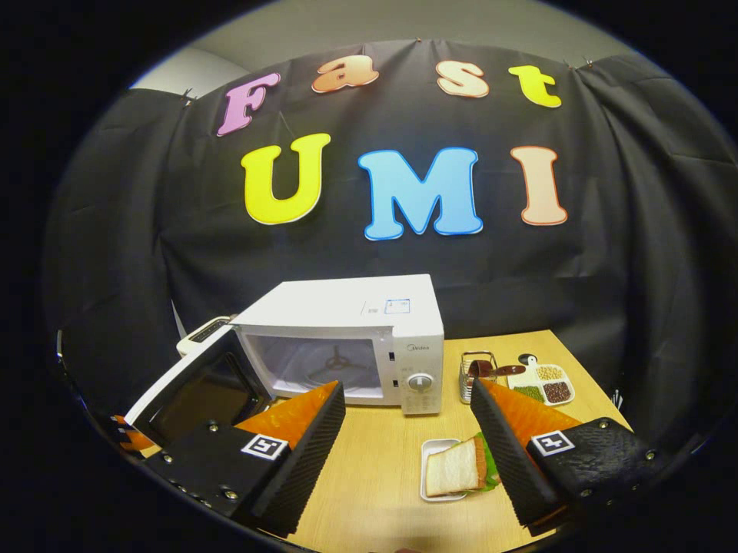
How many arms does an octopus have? An octopus has eight arms.
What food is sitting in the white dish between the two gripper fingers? A sandwich with some green leaf showing is in the white dish.
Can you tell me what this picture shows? A two-fingered gripper reaches over a light wooden table with an open microwave and a sandwich, in front of a black cloth with colourful letters spelling "Fast UMI".
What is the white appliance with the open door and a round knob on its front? A microwave oven
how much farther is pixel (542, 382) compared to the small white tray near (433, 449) The depth gap between the small white tray near (433, 449) and the farther pixel (542, 382) is 81 millimeters.
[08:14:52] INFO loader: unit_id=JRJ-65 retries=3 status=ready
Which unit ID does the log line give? The unit ID in the log line is JRJ-65.
